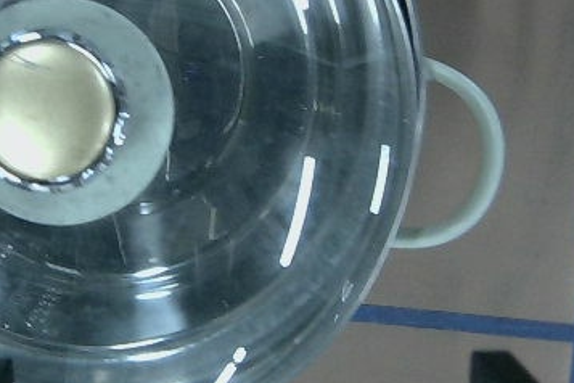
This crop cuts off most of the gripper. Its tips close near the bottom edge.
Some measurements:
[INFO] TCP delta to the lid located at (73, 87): Left 4 cm, then up 6 cm, then forward 5 cm.
